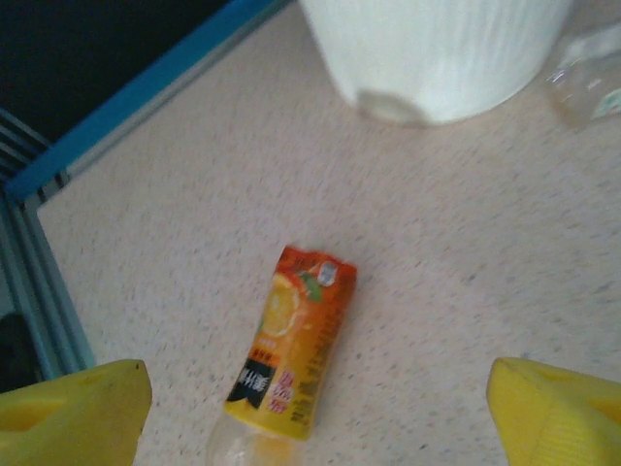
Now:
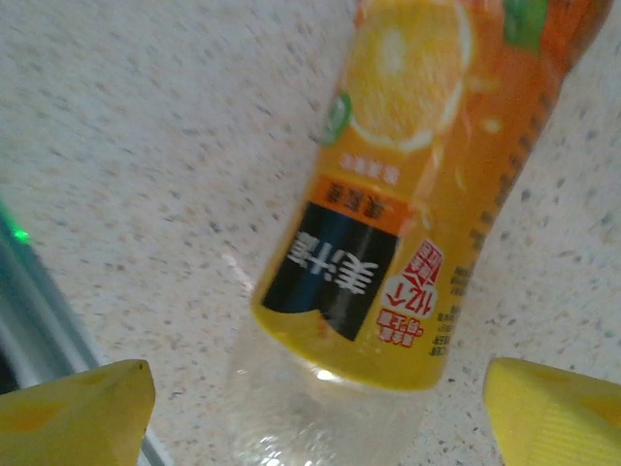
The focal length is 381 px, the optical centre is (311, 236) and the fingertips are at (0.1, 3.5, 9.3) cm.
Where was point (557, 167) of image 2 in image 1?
[369, 342]
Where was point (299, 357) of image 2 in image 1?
[238, 420]
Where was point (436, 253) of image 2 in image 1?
[290, 375]
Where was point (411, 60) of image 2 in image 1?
[280, 305]
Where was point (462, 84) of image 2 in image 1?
[295, 313]
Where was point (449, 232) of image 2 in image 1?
[294, 366]
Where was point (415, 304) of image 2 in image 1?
[282, 395]
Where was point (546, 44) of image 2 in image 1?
[325, 300]
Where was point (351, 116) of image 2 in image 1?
[263, 324]
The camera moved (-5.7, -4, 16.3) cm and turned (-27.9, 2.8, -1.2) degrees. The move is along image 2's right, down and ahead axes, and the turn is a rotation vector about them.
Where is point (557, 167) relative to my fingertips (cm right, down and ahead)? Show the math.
Same point in image 1: (369, 342)
Lens distortion: small
Corrected for the turn = (369, 342) rotated by (27.9, -2.8, 1.2) degrees = (349, 153)
Parallax in x = 349 - 557 = -208 px
Pixels from centre = 349 - 311 = 38 px
Depth = (focal length * move right - pixels from centre * move ahead) / parallax = (381 * (-5.7) - 38 * 16.3) / (-208) = (-2171.7 - 619.4) / (-208) = -2791.1 / (-208) = 13.4 cm
Right of the camera = (x - centre x) * depth / focal length = (557 - 311) * 13.4 / 381 = 8.7 cm
Down from the camera = (y - centre y) * depth / focal length = (167 - 236) * 13.4 / 381 = -2.4 cm
Offset = (right, down, depth) - fingertips = (8.7, -2.4, 13.4) - (0.1, 3.5, 9.3) = (8.6, -5.9, 4.1) cm
Between the fingers? no
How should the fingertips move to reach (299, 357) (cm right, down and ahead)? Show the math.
Same point in image 1: (238, 420)
Lens distortion: small
Corrected for the turn = (238, 420) rotated by (27.9, -2.8, 1.2) degrees = (225, 221)
Parallax in y = 221 - 357 = -136 px
Pixels from centre = 221 - 236 = -15 px
Depth = (focal length * move down - pixels from centre * move ahead) / parallax = (381 * (-4) - (-15) * 16.3) / (-136) = (-1524 - (-244.5)) / (-136) = -1279.5 / (-136) = 9.4 cm
Right of the camera = (x - centre x) * depth / focal length = (299 - 311) * 9.4 / 381 = -0.3 cm
Down from the camera = (y - centre y) * depth / focal length = (357 - 236) * 9.4 / 381 = 3.0 cm
Offset = (right, down, depth) - fingertips = (-0.3, 3.0, 9.4) - (0.1, 3.5, 9.3) = (-0.4, -0.5, 0.1) cm
Between the fingers? yes
